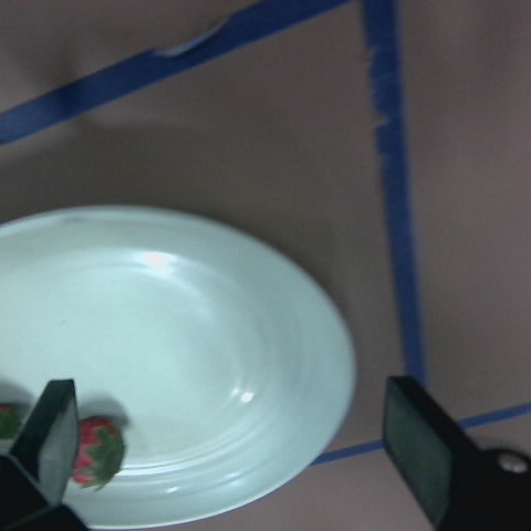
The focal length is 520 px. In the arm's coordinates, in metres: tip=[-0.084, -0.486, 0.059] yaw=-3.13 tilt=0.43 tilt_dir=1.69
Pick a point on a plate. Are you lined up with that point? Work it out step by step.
Plate: pixel (191, 334)
Spot straight below the gripper: (216, 287)
Gap right in the image ~ -0.010 m
Gap up in the image ~ -0.028 m
Image right, in the arm's axes = (cos(yaw), sin(yaw)) = (cos(-3.13), sin(-3.13)) = (-1.000, -0.012)
Image up, in the arm's axes = (-sin(yaw), cos(yaw)) = (0.012, -1.000)
Move = gap right * image right + gap up * image up = -0.010 * (-1.000, -0.012) + (-0.028) * (0.012, -1.000) = (0.010, 0.028) m
Target = tip + move = (-0.084, -0.486) + (0.010, 0.028) = (-0.074, -0.458) m
Distance to move = sqrt(0.010**2 + 0.028**2) = 0.030 m
Lined up (within 0.02 m)? 0.030 >= 0.02, so no
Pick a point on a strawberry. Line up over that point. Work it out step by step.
Strawberry: pixel (101, 445)
Spot straight below the gripper: (216, 287)
Gap right in the image ~ -0.055 m
Gap up in the image ~ -0.079 m
Image right, in the arm's axes = (cos(yaw), sin(yaw)) = (cos(-3.13), sin(-3.13)) = (-1.000, -0.012)
Image up, in the arm's axes = (-sin(yaw), cos(yaw)) = (0.012, -1.000)
Move = gap right * image right + gap up * image up = -0.055 * (-1.000, -0.012) + (-0.079) * (0.012, -1.000) = (0.054, 0.080) m
Target = tip + move = (-0.084, -0.486) + (0.054, 0.080) = (-0.030, -0.406) m
Distance to move = sqrt(0.054**2 + 0.080**2) = 0.097 m
Lined up already (within 0.02 m)? 0.097 >= 0.02, so no
